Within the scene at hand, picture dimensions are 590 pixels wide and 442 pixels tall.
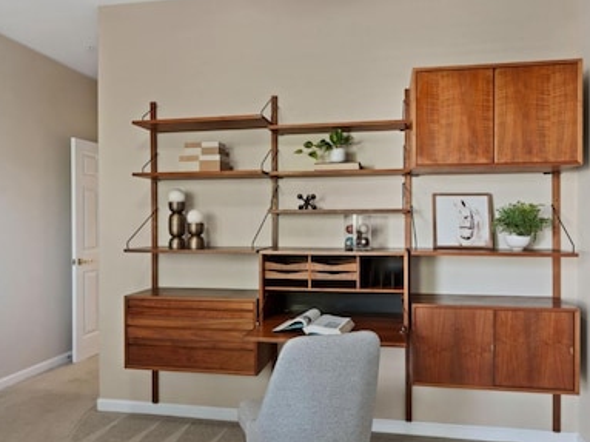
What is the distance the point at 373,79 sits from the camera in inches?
113

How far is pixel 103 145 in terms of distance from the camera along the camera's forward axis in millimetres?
3224

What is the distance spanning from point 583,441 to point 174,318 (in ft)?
7.84

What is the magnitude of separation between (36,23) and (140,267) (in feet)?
6.47

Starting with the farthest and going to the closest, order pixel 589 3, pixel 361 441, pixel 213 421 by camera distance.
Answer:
pixel 213 421, pixel 589 3, pixel 361 441

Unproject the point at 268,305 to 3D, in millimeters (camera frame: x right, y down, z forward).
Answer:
(-154, 505, 2757)

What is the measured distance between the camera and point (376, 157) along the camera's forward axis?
9.36 feet

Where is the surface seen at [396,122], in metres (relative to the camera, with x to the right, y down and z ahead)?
(0.56, -0.54, 2.58)

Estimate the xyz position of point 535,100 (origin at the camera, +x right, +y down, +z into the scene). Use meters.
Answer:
(1.21, -0.60, 2.33)

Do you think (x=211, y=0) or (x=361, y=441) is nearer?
(x=361, y=441)

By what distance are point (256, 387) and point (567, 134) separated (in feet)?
7.59

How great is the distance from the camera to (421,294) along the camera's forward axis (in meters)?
2.77

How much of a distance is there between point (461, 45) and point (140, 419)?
10.1 ft

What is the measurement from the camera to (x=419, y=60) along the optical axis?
282 centimetres

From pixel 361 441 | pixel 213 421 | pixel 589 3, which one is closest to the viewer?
pixel 361 441

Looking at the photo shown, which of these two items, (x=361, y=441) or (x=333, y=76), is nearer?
(x=361, y=441)

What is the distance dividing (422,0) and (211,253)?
6.49 ft

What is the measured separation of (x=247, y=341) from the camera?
8.31 feet

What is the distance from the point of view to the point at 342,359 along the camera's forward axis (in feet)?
5.30

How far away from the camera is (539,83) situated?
2.33m

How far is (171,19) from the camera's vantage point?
10.4 ft

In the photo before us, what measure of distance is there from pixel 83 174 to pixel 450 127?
3325 mm

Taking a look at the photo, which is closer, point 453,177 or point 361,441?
point 361,441
